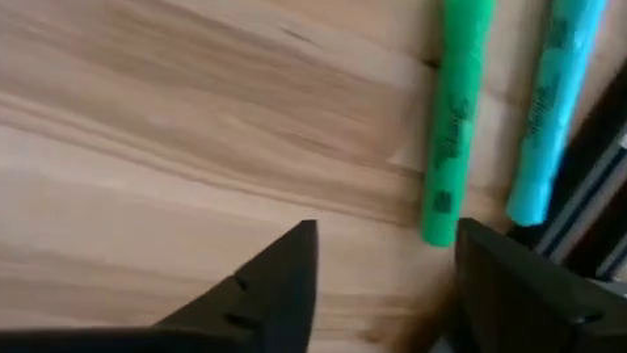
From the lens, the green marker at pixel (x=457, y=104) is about 6.6 in away.
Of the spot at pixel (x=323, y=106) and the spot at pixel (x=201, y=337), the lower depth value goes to the spot at pixel (x=201, y=337).
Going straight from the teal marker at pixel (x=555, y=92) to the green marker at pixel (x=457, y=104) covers 1.8 in.
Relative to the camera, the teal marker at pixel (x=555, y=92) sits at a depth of 6.8 in.
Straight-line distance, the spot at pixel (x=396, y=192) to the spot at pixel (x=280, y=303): 5.6 in.
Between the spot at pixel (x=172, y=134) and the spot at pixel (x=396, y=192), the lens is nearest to the spot at pixel (x=172, y=134).
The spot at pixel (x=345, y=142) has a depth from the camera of 7.3 in.
